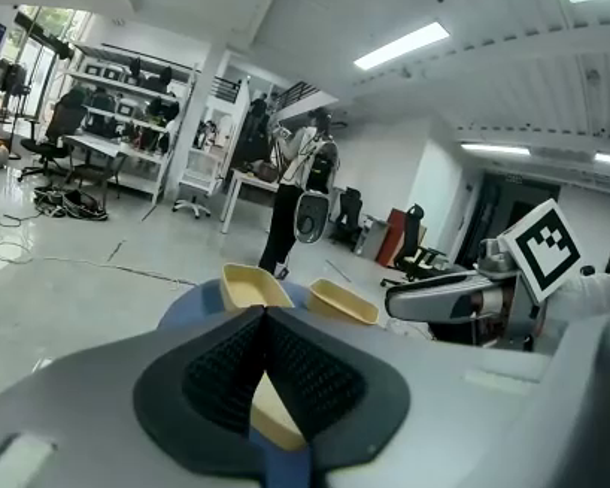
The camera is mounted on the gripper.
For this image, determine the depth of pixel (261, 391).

around 26.5 centimeters

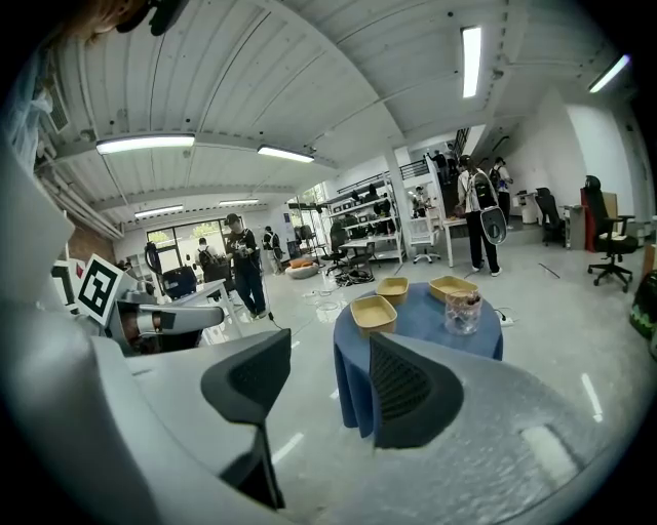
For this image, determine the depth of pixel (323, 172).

around 420.5 centimeters

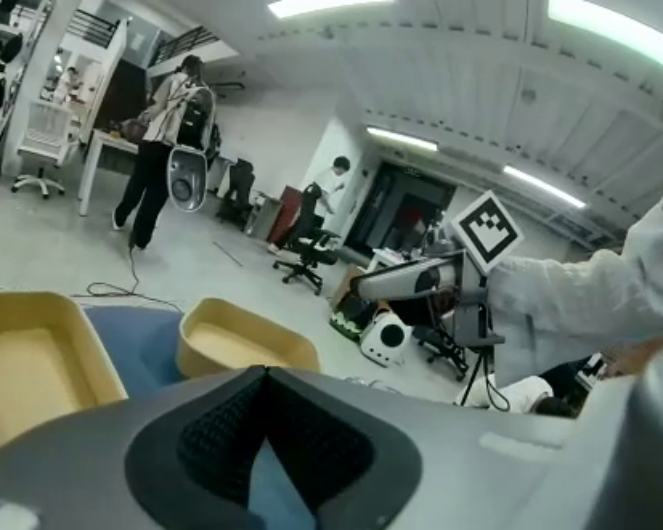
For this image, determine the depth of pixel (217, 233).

around 290.0 centimeters

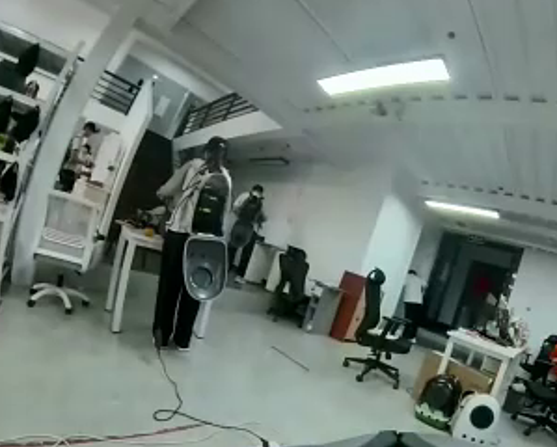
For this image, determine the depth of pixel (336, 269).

around 417.3 centimeters

